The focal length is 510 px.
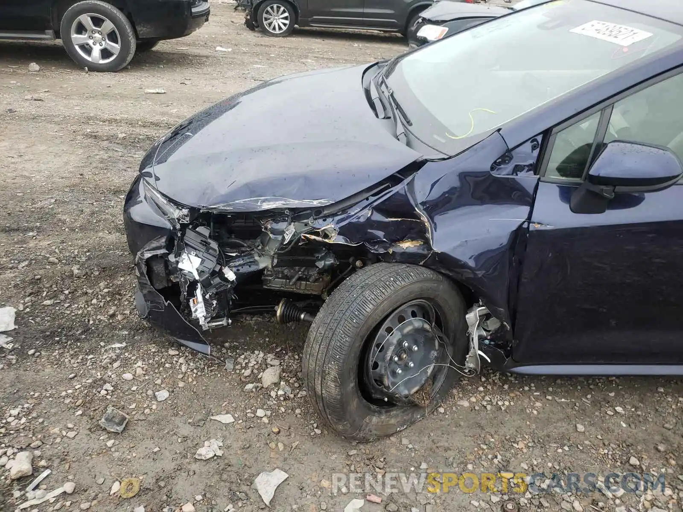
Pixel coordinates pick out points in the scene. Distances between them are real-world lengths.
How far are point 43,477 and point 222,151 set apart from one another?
1.52 metres

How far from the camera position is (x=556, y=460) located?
7.32 ft

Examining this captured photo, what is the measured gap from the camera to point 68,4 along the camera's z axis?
6199mm

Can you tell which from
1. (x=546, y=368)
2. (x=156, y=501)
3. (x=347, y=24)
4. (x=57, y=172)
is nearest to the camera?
(x=156, y=501)

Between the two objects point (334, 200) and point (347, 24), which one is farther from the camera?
point (347, 24)

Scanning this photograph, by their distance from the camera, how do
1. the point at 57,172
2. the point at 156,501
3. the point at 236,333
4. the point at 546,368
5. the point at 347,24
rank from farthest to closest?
the point at 347,24 → the point at 57,172 → the point at 236,333 → the point at 546,368 → the point at 156,501

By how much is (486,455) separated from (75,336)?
212cm

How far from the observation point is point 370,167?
81.7 inches

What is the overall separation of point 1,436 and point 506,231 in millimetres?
2245

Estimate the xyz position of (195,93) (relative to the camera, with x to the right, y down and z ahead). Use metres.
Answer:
(-1.78, -1.99, 6.26)

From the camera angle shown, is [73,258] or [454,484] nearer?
[454,484]

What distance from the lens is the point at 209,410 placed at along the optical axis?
2.36 metres

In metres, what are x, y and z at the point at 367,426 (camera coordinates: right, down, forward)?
(0.11, 0.72, 2.18)

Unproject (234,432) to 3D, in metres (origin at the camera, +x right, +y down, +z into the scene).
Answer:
(-0.47, 0.78, 2.26)

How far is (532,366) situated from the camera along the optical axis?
7.64ft

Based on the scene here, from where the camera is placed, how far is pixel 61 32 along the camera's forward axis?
632 cm

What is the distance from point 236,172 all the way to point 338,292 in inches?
26.9

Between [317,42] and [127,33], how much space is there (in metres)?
4.13

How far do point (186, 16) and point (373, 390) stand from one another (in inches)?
240

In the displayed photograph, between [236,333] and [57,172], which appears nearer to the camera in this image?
[236,333]

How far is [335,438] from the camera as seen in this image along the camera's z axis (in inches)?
89.7

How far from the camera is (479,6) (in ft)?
18.9

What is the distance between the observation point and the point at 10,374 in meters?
2.44
